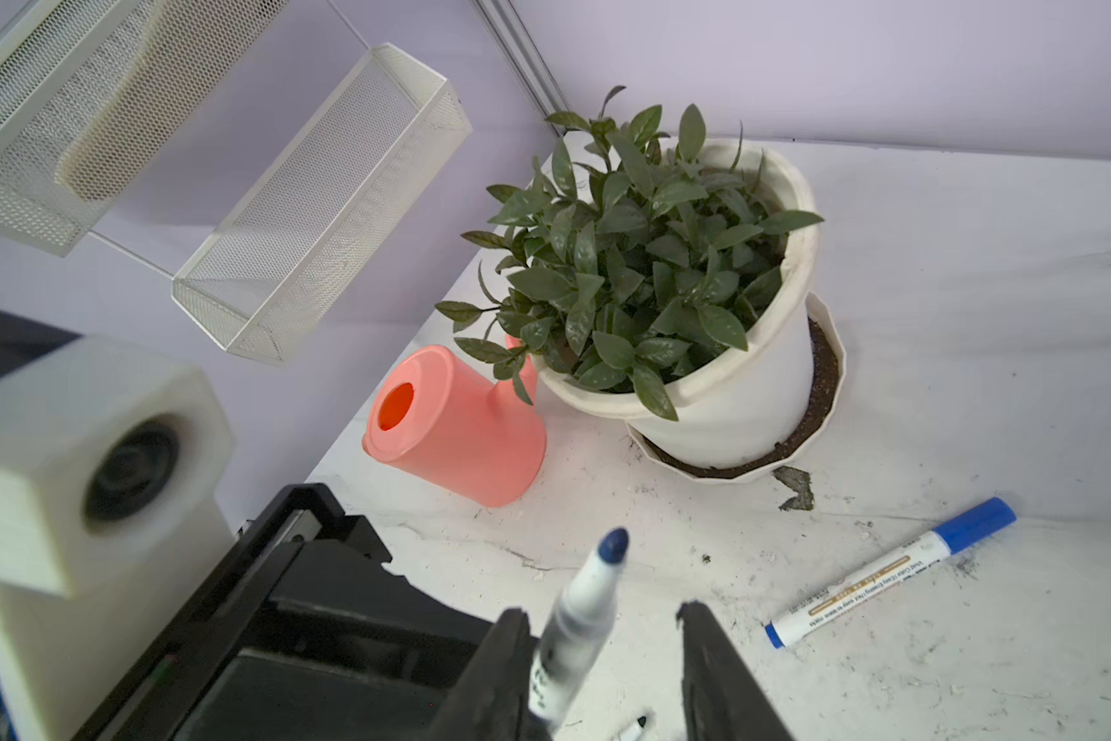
Moving the blue cap located at [967, 528] only sideways to close the gap with the potted plant, does it go left or right?
Answer:
left
In which direction, leftward or rightward from the camera, would a sideways sweep of the potted plant bring it into contact with the blue cap located at [967, 528]?
Answer:
rightward
